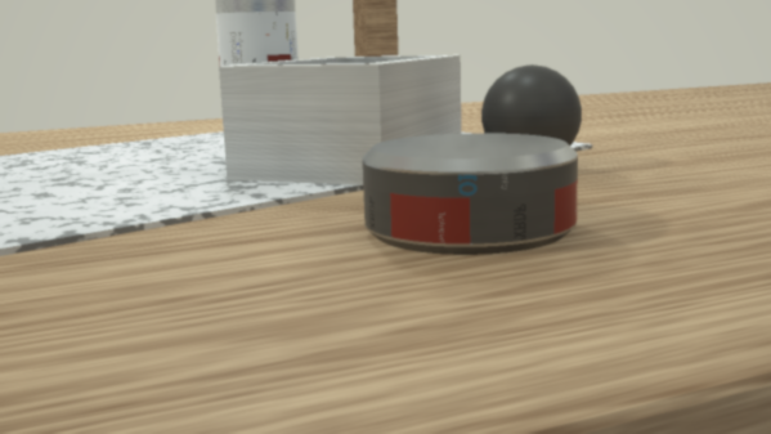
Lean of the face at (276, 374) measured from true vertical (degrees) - 90°
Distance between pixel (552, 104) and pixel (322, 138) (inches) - 4.9 inches
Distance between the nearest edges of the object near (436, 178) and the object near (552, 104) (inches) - 3.3 inches
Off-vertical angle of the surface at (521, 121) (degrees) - 1°
